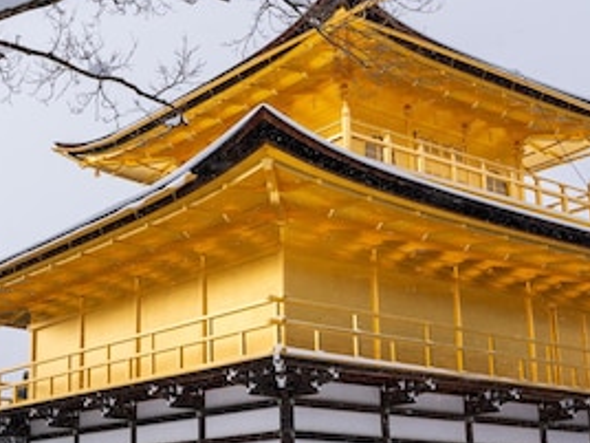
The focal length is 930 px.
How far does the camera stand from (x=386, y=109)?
1789 cm

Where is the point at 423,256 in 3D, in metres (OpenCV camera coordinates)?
(2.05, 0.58, 15.50)

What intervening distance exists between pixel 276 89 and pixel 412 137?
8.90 feet

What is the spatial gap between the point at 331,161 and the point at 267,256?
251 cm

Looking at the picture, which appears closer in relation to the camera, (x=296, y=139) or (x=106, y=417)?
(x=296, y=139)

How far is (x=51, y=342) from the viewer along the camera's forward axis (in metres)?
18.7

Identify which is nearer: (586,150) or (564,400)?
(564,400)

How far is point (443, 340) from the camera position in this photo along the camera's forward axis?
621 inches

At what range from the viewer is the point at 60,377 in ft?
59.3

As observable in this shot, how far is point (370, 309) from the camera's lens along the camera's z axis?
1508cm

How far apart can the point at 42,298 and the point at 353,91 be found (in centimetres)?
729

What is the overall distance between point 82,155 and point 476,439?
1022 centimetres

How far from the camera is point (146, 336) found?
49.5 ft

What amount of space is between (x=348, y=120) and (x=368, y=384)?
16.4 feet

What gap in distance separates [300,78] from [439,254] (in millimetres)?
4243

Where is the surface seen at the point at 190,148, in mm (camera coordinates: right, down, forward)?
(-2211, -1534, 19544)

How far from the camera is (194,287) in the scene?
1574 cm

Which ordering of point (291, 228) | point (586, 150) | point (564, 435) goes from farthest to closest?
point (586, 150), point (564, 435), point (291, 228)

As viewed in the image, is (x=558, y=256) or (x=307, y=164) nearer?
(x=307, y=164)

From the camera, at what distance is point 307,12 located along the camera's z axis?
7.42 meters

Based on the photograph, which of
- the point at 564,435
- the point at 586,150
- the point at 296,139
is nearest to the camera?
the point at 296,139

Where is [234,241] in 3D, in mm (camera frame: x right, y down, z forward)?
(-975, 317, 14864)

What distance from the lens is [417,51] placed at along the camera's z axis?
16751 mm
